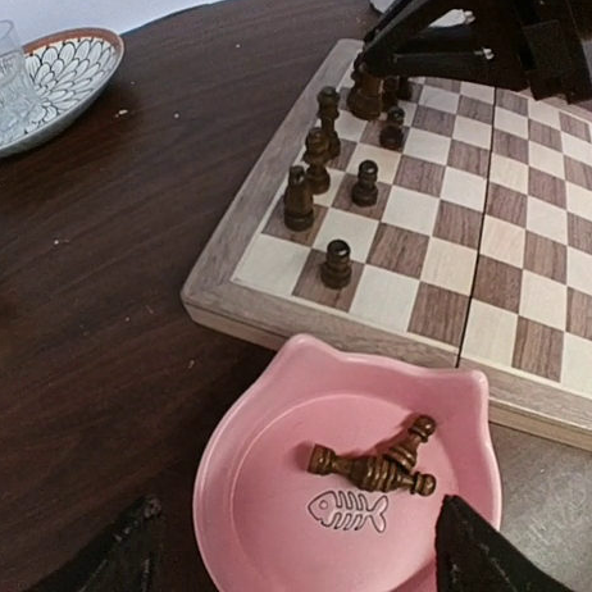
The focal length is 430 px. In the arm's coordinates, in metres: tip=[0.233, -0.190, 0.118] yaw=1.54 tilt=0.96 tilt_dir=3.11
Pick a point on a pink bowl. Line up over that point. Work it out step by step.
Pink bowl: pixel (272, 520)
Going straight down, the gripper lands at: (303, 524)
Gap right in the image ≈ -0.014 m
Gap up in the image ≈ 0.002 m
Image right, in the arm's axes = (cos(yaw), sin(yaw)) = (cos(1.54), sin(1.54)) = (0.031, 1.000)
Image up, in the arm's axes = (-sin(yaw), cos(yaw)) = (-1.000, 0.031)
Move = gap right · image right + gap up · image up = -0.014 · (0.031, 1.000) + 0.002 · (-1.000, 0.031) = (-0.002, -0.014) m
New position = tip + move = (0.233, -0.190) + (-0.002, -0.014) = (0.231, -0.204) m
Length of the move = √((-0.002)² + (-0.014)²) = 0.014 m
Lined up before the move (within 0.02 m)? 0.014 < 0.02, so yes
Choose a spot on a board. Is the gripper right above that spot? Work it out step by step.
Board: pixel (505, 251)
Going straight down, the gripper lands at: (303, 524)
Gap right in the image ≈ 0.116 m
Gap up in the image ≈ 0.137 m
Image right, in the arm's axes = (cos(yaw), sin(yaw)) = (cos(1.54), sin(1.54)) = (0.031, 1.000)
Image up, in the arm's axes = (-sin(yaw), cos(yaw)) = (-1.000, 0.031)
Move = gap right · image right + gap up · image up = 0.116 · (0.031, 1.000) + 0.137 · (-1.000, 0.031) = (-0.133, 0.120) m
New position = tip + move = (0.233, -0.190) + (-0.133, 0.120) = (0.100, -0.070) m
Length of the move = √((-0.133)² + 0.120²) = 0.179 m
Lined up (within 0.02 m)? 0.179 ≥ 0.02, so no
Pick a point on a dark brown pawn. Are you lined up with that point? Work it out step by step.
Dark brown pawn: pixel (365, 191)
Going straight down, the gripper lands at: (303, 524)
Gap right in the image ≈ 0.036 m
Gap up in the image ≈ 0.170 m
Image right, in the arm's axes = (cos(yaw), sin(yaw)) = (cos(1.54), sin(1.54)) = (0.031, 1.000)
Image up, in the arm's axes = (-sin(yaw), cos(yaw)) = (-1.000, 0.031)
Move = gap right · image right + gap up · image up = 0.036 · (0.031, 1.000) + 0.170 · (-1.000, 0.031) = (-0.169, 0.041) m
New position = tip + move = (0.233, -0.190) + (-0.169, 0.041) = (0.064, -0.149) m
Length of the move = √((-0.169)² + 0.041²) = 0.174 m
Lined up (within 0.02 m)? 0.174 ≥ 0.02, so no
